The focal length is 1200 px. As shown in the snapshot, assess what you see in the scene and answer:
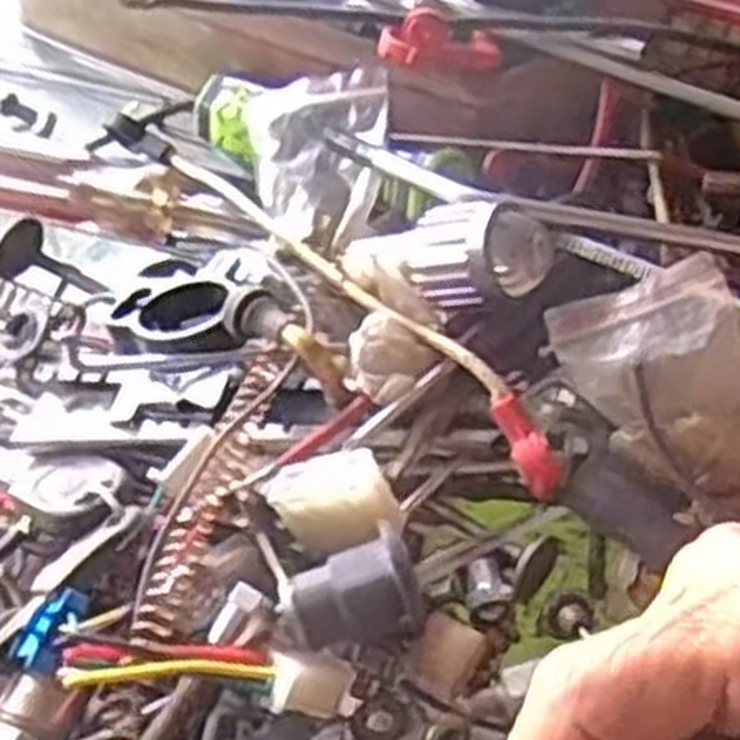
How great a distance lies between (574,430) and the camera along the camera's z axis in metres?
0.361

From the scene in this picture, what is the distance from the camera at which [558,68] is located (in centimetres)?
37.7

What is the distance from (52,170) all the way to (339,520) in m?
0.174

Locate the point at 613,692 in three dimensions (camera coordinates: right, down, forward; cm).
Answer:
(4.1, 5.4, 20.0)

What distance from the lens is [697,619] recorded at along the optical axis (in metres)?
0.202

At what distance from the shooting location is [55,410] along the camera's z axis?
38.3 centimetres

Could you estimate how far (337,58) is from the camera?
0.408 meters

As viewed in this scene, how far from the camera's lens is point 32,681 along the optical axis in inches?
12.49

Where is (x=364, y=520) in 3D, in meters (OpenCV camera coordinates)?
(-0.001, 0.039, 0.319)

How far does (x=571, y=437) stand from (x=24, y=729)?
16.5cm

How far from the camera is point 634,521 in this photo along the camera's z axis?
323 millimetres

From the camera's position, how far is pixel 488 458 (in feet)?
1.145

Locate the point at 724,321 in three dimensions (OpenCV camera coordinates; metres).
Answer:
(0.100, -0.014, 0.328)

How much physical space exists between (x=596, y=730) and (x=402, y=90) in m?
0.256

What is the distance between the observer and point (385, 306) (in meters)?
0.357

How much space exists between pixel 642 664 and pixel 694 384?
142 millimetres

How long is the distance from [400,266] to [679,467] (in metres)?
0.099
